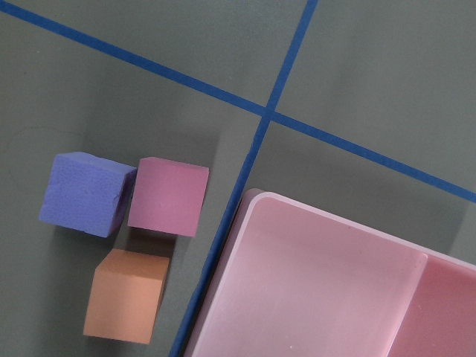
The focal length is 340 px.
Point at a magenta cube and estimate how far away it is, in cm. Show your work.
Position in the image: (169, 191)
Edge pixels: (162, 230), (175, 162)
Apparent size = sqrt((175 - 162)^2 + (230 - 162)^2) = 69 px
Real size ≈ 6.1 cm
Depth = focal length * real size / apparent size = 340 * 6.1 / 69 = 30.1 cm
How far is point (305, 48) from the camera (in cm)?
35.1
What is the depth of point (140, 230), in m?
0.36
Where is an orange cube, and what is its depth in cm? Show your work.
Position in the image: (129, 278)
Edge pixels: (117, 339), (135, 252)
Apparent size = sqrt((135 - 117)^2 + (339 - 252)^2) = 89 px
Real size ≈ 8.1 cm
Depth = focal length * real size / apparent size = 340 * 8.1 / 89 = 30.9 cm
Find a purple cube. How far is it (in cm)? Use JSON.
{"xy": [90, 187], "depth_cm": 29.0}
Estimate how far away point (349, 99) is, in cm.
36.1
